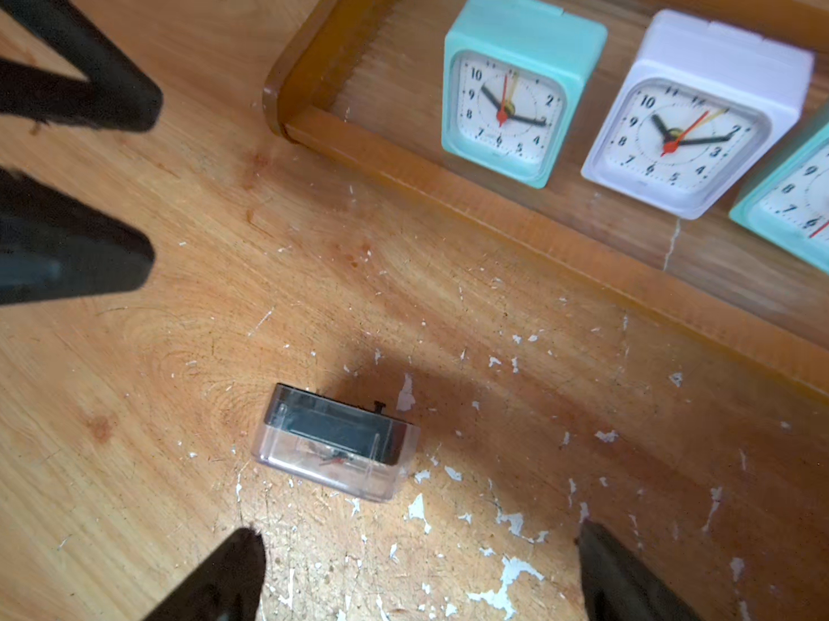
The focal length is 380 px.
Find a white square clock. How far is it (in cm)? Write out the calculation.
Location: (714, 88)
Opposite edges: (623, 85), (771, 145)
Size in pixels = √((771 - 623)² + (145 - 85)²) = 160 px
Real size ≈ 5.9 cm
Distance = focal length × real size / size in pixels = 380 × 5.9 / 160 = 14.0 cm
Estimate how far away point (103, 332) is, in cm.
23.0
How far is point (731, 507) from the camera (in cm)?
17.8
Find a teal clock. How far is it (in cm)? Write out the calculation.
Location: (522, 50)
Opposite edges: (445, 54), (576, 109)
Size in pixels = √((576 - 445)² + (109 - 54)²) = 142 px
Real size ≈ 5.8 cm
Distance = focal length × real size / size in pixels = 380 × 5.8 / 142 = 15.5 cm
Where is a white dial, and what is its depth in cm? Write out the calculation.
Location: (511, 102)
Opposite edges: (457, 93), (557, 128)
Size in pixels = √((557 - 457)² + (128 - 93)²) = 106 px
Real size ≈ 4.8 cm
Distance = focal length × real size / size in pixels = 380 × 4.8 / 106 = 17.2 cm
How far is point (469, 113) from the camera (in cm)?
18.3
